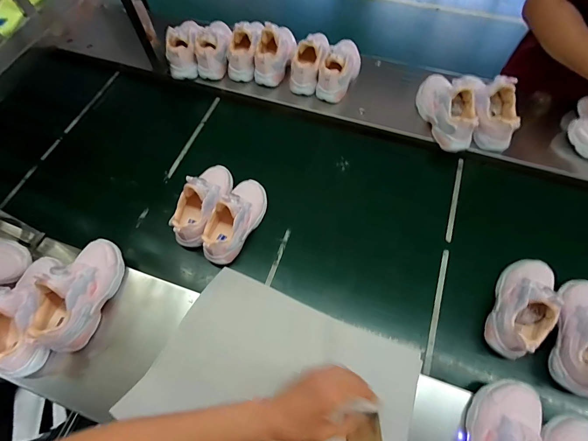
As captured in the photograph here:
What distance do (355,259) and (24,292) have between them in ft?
1.902

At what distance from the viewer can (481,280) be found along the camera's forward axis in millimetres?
687

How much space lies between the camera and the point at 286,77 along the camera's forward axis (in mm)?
837

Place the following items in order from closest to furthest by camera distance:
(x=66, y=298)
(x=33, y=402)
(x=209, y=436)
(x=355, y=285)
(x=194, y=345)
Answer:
(x=209, y=436) < (x=66, y=298) < (x=194, y=345) < (x=355, y=285) < (x=33, y=402)

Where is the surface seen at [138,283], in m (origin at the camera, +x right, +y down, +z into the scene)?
(-0.292, 0.119, 0.612)

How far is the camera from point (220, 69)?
0.829m

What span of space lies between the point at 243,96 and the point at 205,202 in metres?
0.395

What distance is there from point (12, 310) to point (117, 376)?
0.189 meters

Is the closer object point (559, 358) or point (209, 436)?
point (209, 436)

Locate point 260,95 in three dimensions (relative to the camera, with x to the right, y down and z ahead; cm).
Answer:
(-9.0, -33.0, 86.0)

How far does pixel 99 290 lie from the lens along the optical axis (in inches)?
22.24

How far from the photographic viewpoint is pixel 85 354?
22.05 inches

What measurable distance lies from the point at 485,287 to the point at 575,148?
37.4cm

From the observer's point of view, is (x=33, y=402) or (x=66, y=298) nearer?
(x=66, y=298)

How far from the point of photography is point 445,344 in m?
0.582

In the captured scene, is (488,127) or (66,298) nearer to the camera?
(66,298)

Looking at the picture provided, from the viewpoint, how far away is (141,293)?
60.2 centimetres

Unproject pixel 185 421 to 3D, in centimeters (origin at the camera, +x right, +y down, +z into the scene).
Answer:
(-11.6, 21.5, 34.8)

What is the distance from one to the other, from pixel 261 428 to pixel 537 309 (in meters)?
0.493

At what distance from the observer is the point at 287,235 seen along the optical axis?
679 millimetres

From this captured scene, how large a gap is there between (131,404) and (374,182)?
0.605 meters

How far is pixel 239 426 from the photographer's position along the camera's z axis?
36.5 centimetres

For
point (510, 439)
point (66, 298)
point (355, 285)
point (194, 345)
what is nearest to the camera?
point (510, 439)
